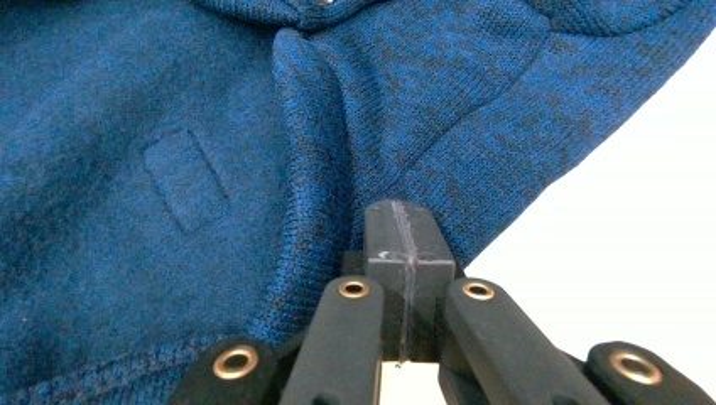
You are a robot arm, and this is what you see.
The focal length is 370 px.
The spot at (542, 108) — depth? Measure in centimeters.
10.7 cm
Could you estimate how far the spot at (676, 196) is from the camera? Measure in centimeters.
12.1 cm
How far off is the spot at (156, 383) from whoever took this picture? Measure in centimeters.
8.6 cm
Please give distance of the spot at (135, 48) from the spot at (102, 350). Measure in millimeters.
103 mm
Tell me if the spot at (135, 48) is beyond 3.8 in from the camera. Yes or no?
Yes
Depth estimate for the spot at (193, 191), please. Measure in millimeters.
106 mm
